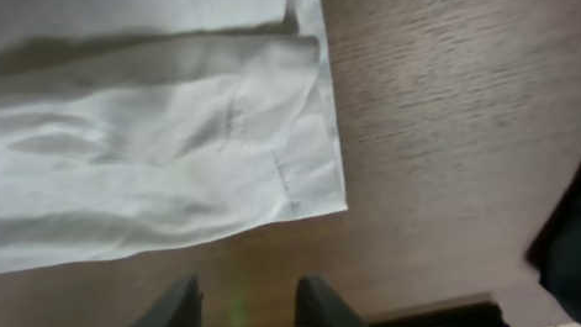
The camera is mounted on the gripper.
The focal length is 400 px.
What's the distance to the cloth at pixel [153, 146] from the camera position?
15.4cm
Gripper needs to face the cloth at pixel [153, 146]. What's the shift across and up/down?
3.6cm to the left and 0.7cm up
